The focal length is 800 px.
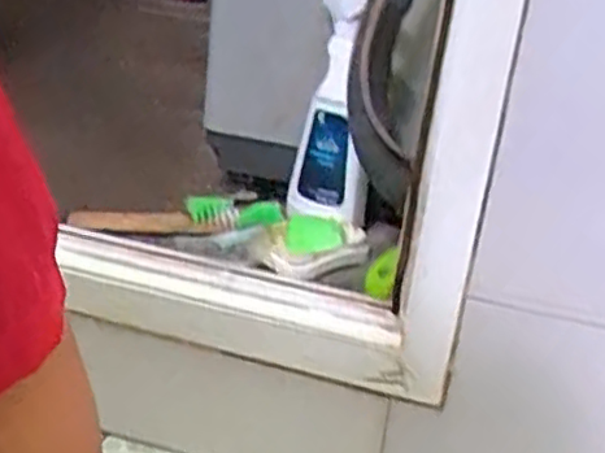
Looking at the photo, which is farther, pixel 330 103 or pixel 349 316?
pixel 330 103

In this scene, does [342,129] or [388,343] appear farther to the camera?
[342,129]

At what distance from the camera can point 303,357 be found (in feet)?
2.189

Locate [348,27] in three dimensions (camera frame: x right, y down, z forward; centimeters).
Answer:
(4.5, -19.4, 78.1)

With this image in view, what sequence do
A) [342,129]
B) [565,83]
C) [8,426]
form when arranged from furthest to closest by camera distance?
[342,129] → [565,83] → [8,426]

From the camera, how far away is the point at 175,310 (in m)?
0.724

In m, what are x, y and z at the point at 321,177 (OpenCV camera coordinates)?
(0.020, -0.053, 0.861)

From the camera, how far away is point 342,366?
0.651 m

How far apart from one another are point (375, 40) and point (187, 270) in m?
0.267

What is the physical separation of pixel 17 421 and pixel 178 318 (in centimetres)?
43.5

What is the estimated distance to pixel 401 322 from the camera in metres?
0.680

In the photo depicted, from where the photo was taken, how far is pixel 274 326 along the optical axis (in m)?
0.679

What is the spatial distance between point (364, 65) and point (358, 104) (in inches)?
1.54

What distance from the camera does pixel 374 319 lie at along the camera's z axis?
0.689 metres

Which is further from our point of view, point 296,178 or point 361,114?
point 296,178

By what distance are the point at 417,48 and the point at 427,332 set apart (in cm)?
24.1

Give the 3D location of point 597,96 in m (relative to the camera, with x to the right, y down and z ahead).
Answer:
(0.150, -0.066, 0.409)

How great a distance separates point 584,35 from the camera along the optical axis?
1.400ft

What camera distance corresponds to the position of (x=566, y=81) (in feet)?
1.541

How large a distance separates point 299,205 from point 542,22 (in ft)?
1.362

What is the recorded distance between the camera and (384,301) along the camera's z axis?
69.5 cm

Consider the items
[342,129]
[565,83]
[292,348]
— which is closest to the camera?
[565,83]

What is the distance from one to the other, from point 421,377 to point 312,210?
271 mm
